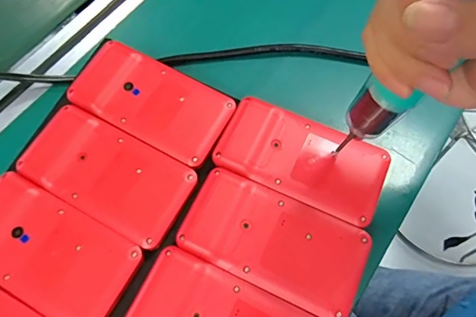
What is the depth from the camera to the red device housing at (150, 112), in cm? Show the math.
Edges: (86, 65), (218, 137)
Actual size across the view ≈ 11.5 cm
Apparent size = √((218 - 86)² + (137 - 65)²) = 150 px
Focal length ≈ 430 px
Distance from the camera = focal length · actual size / apparent size = 430 · 11.5 / 150 = 33.0 cm
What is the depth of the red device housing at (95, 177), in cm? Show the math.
Edges: (40, 132), (177, 215)
Actual size across the view ≈ 11.4 cm
Apparent size = √((177 - 40)² + (215 - 132)²) = 160 px
Distance from the camera = focal length · actual size / apparent size = 430 · 11.4 / 160 = 30.6 cm
